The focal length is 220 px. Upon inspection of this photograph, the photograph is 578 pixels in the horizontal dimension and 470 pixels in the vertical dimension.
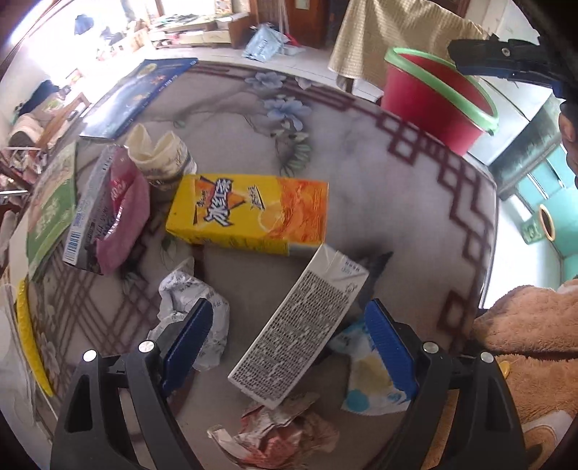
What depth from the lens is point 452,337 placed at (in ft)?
0.545

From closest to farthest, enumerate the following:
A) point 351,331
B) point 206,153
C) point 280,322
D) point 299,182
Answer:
point 280,322
point 351,331
point 299,182
point 206,153

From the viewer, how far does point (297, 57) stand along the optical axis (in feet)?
5.043

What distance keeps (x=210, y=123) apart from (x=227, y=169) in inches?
3.58

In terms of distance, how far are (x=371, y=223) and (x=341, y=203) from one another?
35 millimetres

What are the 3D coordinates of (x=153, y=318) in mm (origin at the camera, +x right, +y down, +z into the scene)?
(-133, 73, 180)

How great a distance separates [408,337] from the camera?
0.077 meters

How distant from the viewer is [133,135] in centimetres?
15.4

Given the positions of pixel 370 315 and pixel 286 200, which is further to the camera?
pixel 286 200

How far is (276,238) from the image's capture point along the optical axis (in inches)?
6.36

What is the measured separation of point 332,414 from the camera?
152 millimetres

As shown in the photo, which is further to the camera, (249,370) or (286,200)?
(286,200)

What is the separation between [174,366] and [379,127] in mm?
310

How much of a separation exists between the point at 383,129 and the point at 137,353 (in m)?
0.318

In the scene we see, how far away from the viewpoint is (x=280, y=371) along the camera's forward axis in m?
0.121

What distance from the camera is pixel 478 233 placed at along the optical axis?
0.196 meters

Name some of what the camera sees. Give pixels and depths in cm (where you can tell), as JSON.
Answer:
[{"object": "white printed carton", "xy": [300, 325], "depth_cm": 12.9}, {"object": "blue-and-white wrapper", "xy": [365, 376], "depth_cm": 14.2}, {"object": "crushed paper cup", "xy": [159, 156], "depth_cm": 14.2}, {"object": "brown plush sleeve", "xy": [524, 318]}, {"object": "pink bag", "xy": [126, 217], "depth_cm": 17.2}, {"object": "crumpled red wrapper", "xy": [278, 434], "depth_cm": 10.4}]

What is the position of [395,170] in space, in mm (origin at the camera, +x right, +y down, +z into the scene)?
(122, -84, 223)
